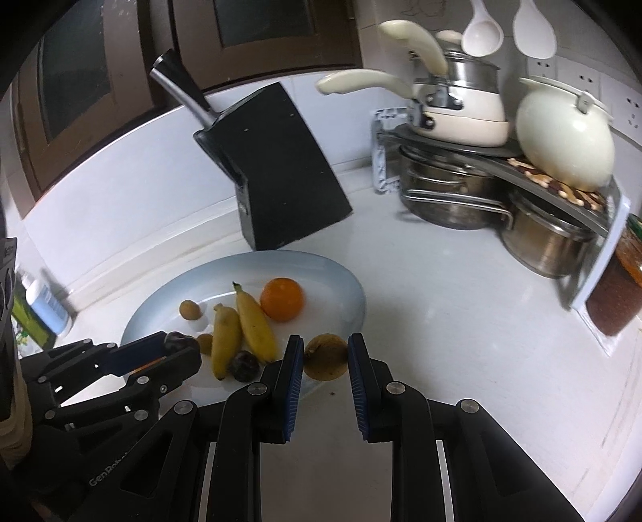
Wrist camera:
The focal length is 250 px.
Find a small brown round fruit and give the pixel.
column 325, row 356

How far away does point column 310, row 304 sit from the point where this was shot? Use a full sentence.
Point column 310, row 304 is at a depth of 0.272 m.

So which is further, point column 139, row 294 or point column 216, row 359? Use a full sentence.
Depth comparison of point column 139, row 294 and point column 216, row 359: the farther is point column 139, row 294.

